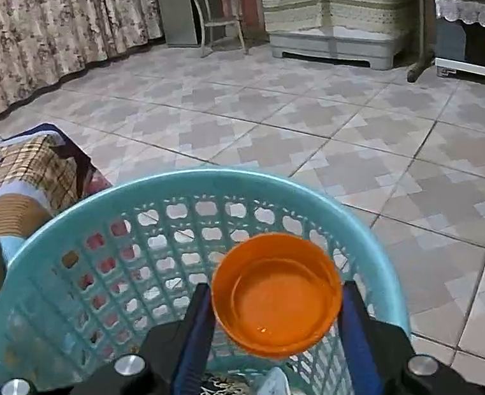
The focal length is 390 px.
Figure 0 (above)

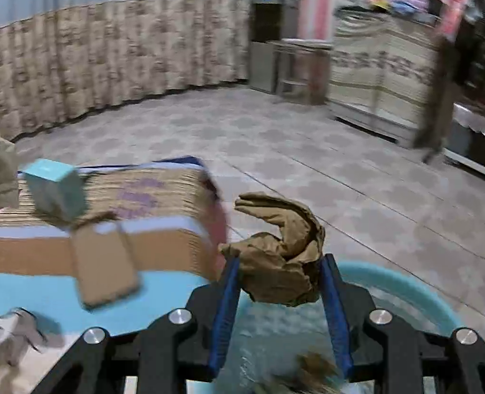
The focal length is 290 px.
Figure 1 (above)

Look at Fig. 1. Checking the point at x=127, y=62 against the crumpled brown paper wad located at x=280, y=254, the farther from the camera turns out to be the point at x=127, y=62.
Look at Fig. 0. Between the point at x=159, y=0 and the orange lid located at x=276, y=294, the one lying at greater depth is the point at x=159, y=0.
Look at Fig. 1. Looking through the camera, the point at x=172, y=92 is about 275 cm away.
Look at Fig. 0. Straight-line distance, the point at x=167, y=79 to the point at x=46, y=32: 104 cm.
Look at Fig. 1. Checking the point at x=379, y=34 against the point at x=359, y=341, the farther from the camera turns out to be the point at x=379, y=34.
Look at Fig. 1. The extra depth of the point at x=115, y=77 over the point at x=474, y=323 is 156 cm.
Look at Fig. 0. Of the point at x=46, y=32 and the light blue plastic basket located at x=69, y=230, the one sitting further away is the point at x=46, y=32.
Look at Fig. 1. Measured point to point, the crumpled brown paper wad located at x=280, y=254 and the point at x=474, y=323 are 99 cm apart.
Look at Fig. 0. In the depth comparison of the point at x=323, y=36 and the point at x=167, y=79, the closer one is the point at x=323, y=36.
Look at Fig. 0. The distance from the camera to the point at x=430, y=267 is 80 cm.
